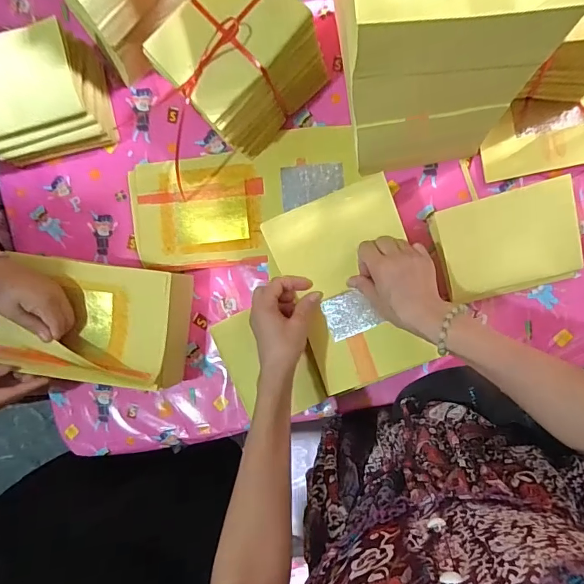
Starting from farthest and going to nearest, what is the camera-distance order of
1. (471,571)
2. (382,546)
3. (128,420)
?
(128,420), (382,546), (471,571)

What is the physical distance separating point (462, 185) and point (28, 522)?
0.68 meters

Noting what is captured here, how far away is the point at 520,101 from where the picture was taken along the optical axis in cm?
58.5

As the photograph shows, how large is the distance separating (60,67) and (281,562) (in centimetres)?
62.9

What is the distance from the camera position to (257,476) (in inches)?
16.39

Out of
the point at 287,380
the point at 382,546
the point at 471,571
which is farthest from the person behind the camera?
the point at 287,380

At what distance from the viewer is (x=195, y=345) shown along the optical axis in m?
0.67

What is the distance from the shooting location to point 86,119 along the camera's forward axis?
0.64 m

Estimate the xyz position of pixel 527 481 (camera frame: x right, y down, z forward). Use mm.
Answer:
(188, 152, 313)

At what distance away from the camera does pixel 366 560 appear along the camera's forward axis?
26.6cm

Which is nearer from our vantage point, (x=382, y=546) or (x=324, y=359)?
(x=382, y=546)

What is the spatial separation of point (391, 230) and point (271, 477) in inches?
12.39

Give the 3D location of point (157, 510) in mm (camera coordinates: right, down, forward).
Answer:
(-193, 322, 624)

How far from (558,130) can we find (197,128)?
0.49 metres

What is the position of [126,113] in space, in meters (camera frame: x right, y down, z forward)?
(-0.236, -0.254, 0.697)

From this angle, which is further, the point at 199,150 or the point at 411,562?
the point at 199,150

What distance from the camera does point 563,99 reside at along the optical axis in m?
0.56

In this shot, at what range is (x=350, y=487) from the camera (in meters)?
0.47

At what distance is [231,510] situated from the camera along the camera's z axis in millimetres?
399

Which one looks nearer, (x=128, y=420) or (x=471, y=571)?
(x=471, y=571)

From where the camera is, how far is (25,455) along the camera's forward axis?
156.6cm

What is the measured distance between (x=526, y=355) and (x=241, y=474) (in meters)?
0.30

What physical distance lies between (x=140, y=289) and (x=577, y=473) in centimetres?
54.0
